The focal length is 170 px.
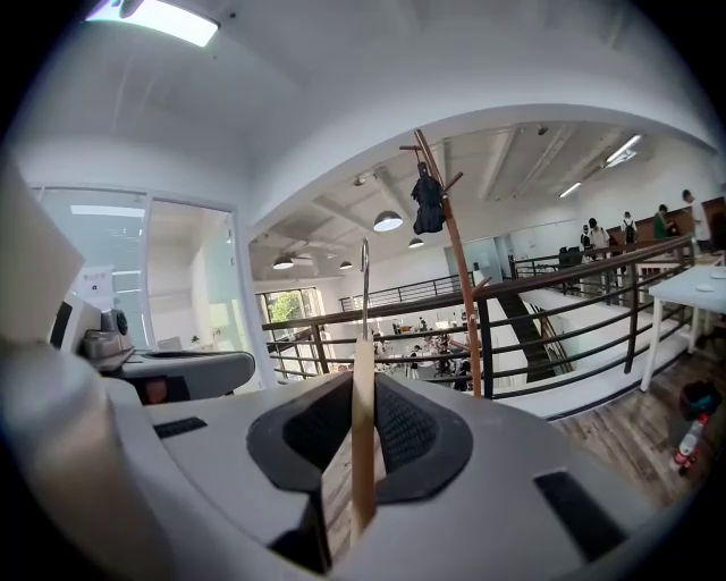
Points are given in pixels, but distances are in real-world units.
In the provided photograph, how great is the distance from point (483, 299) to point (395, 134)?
4.337 ft

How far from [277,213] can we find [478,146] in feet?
14.613

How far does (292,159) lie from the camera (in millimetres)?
1500

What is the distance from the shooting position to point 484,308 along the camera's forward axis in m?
0.946

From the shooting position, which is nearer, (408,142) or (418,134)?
(418,134)

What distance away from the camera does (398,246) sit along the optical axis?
6.383 meters

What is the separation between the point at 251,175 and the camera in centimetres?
184.2

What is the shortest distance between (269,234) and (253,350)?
3.690 meters

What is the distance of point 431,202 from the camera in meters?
0.567

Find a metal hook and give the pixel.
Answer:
(365, 279)

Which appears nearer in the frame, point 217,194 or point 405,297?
point 217,194

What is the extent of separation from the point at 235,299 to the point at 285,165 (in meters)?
1.595

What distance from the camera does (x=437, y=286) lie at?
6.158 m

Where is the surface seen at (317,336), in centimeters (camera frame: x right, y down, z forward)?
(-45.9, 44.5, 156.8)

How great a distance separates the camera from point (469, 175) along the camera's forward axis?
3.967m

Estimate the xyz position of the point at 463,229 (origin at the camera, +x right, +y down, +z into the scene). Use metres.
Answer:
(3.528, -2.159, 5.529)

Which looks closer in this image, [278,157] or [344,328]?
[278,157]

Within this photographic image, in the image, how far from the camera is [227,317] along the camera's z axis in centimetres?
165.4
